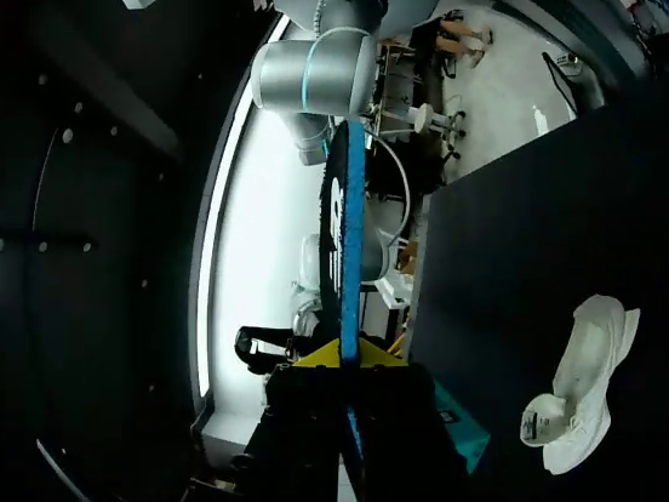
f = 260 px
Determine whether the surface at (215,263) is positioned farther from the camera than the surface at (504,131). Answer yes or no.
Yes.
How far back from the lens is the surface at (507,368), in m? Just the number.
0.40
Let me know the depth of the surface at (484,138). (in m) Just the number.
1.71
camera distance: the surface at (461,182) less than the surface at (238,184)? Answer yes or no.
Yes.
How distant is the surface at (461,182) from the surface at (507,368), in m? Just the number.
0.57
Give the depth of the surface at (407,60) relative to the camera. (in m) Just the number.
3.00
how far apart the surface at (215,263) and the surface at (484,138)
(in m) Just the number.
3.34
